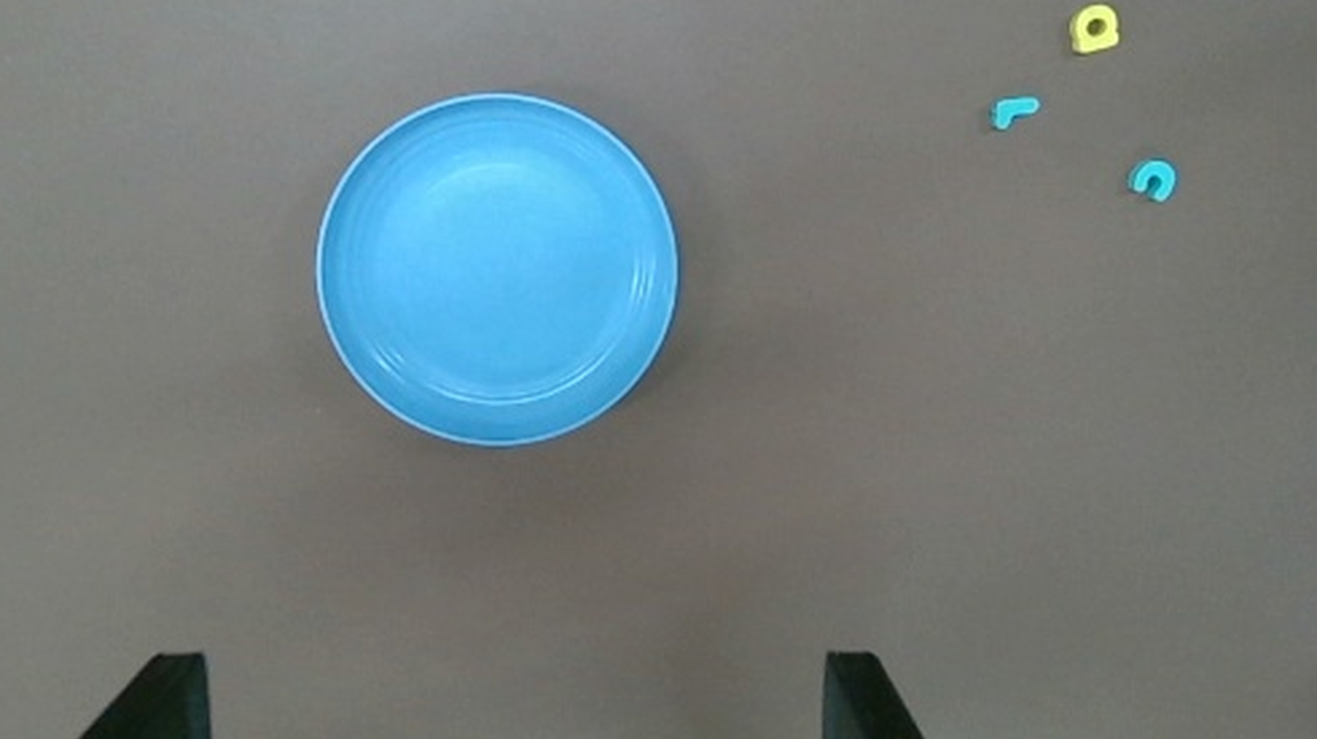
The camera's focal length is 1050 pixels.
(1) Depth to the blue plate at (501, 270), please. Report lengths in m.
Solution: 0.591
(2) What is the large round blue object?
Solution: A plate
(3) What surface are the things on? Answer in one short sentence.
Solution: They are on a plain, smooth grey-brown surface.
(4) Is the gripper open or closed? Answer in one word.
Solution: Open
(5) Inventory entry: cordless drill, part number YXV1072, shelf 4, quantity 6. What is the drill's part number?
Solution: YXV1072
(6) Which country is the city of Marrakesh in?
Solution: Morocco
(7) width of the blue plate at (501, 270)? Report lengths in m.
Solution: 0.199
